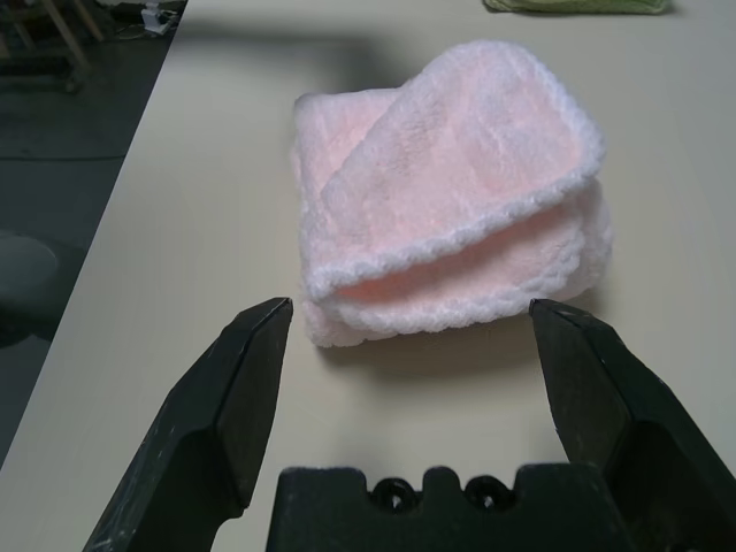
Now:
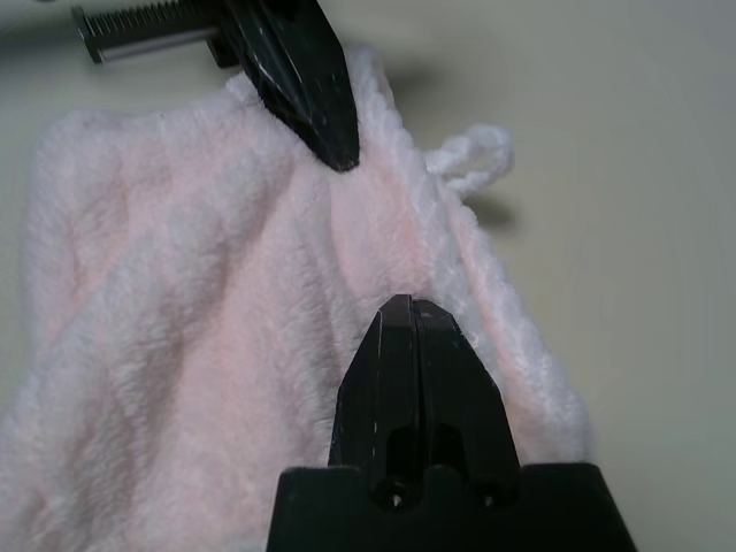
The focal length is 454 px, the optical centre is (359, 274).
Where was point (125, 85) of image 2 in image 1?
[319, 87]
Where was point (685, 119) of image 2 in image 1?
[704, 142]
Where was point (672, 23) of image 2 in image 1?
[710, 80]
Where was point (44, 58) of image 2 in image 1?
[267, 67]
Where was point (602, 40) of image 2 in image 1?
[652, 87]
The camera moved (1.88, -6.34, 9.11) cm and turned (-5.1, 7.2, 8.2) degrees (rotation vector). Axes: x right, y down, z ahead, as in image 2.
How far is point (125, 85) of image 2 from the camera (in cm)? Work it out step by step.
Same point in image 1: (319, 87)
Lens distortion: small
Corrected for the turn = (319, 87) rotated by (5.1, -7.2, -8.2) degrees = (226, 45)
Shift in x = 226 - 125 = 101 px
Pixels from centre = 226 - 359 = -133 px
Depth = (focal length * move right - pixels from centre * move ahead) / shift = (454 * 1.88 - (-133) * 9.11) / 101 = (853.52 - (-1211.63)) / 101 = 2065.15 / 101 = 20.4 cm
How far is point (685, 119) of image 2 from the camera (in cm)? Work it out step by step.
Same point in image 1: (704, 142)
Lens distortion: small
Corrected for the turn = (704, 142) rotated by (5.1, -7.2, -8.2) degrees = (608, 67)
Shift in x = 608 - 685 = -77 px
Pixels from centre = 608 - 359 = 249 px
Depth = (focal length * move right - pixels from centre * move ahead) / shift = (454 * 1.88 - 249 * 9.11) / (-77) = (853.52 - 2268.39) / (-77) = -1414.87 / (-77) = 18.4 cm
